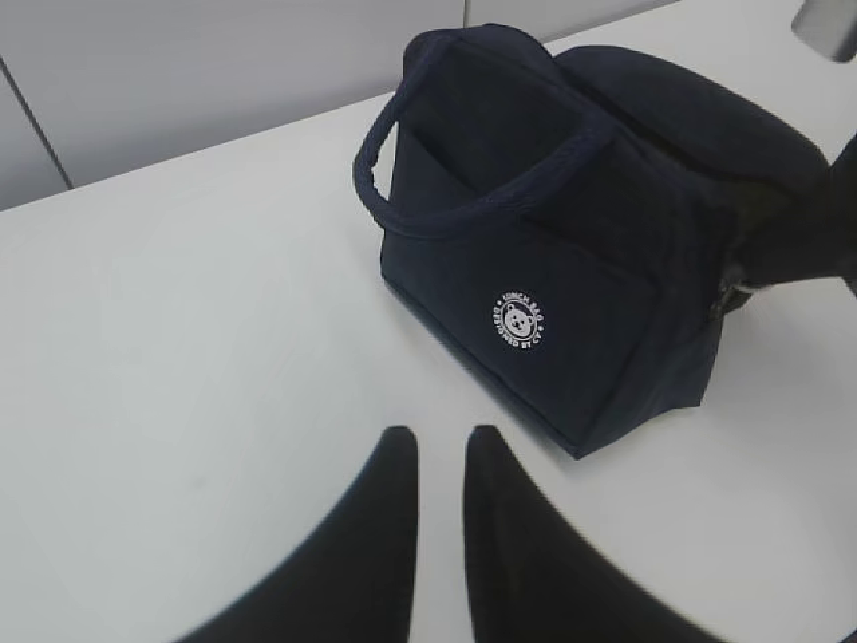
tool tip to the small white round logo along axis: 244 mm
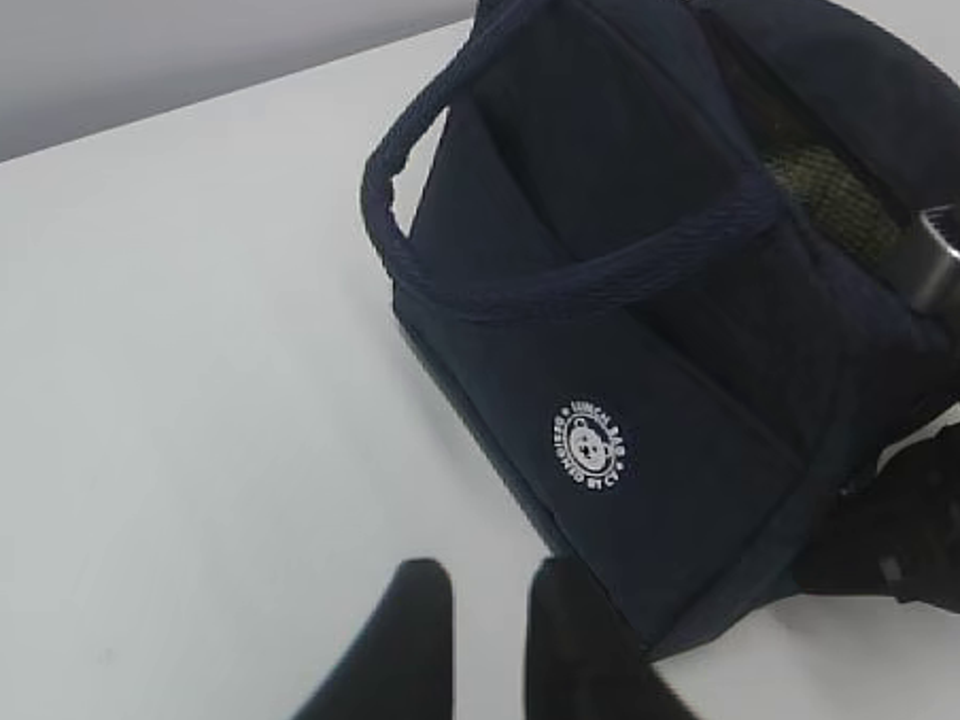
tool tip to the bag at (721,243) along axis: 165 mm
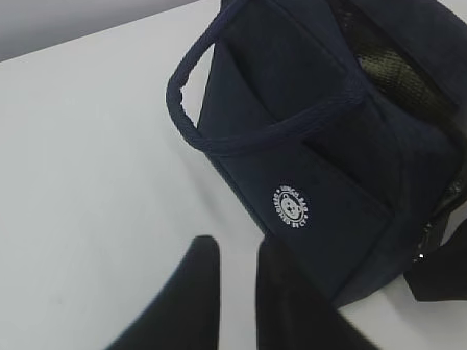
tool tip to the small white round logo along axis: 221 mm
